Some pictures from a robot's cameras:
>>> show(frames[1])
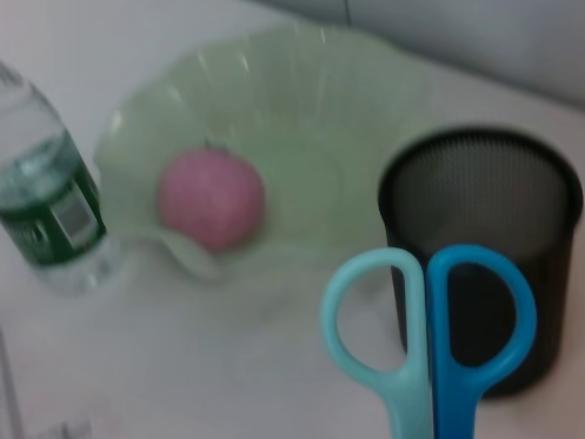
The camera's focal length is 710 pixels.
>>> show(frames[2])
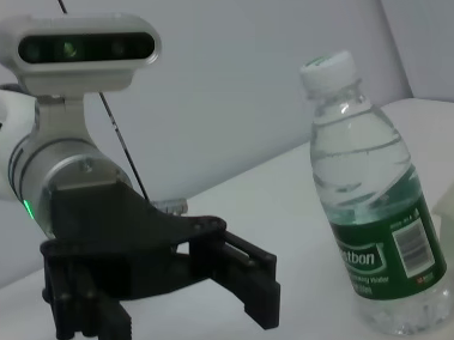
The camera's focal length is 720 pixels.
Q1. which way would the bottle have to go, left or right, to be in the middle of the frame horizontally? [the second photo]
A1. left

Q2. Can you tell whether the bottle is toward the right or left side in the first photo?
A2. left

